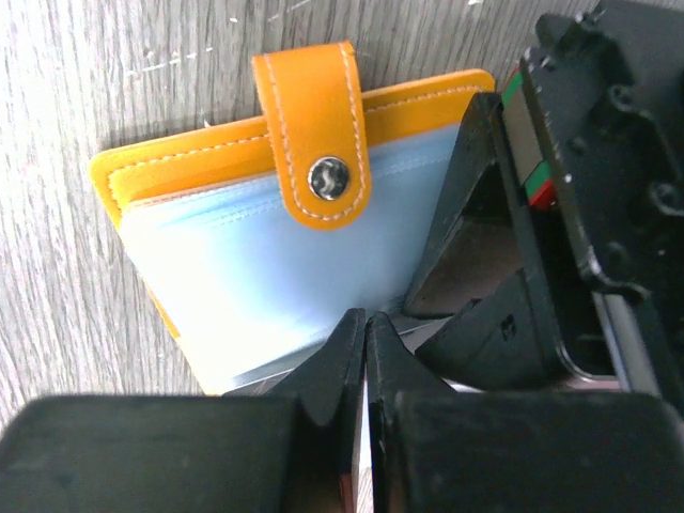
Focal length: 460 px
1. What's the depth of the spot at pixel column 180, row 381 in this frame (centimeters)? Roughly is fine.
16cm
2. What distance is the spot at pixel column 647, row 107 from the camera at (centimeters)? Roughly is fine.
7cm
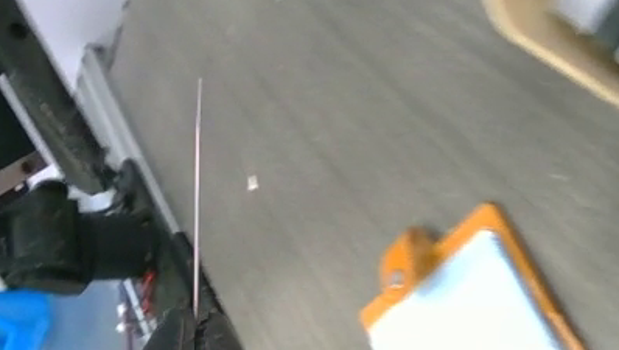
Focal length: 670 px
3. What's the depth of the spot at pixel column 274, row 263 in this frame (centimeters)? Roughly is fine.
46cm
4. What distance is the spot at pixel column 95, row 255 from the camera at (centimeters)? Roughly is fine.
57cm
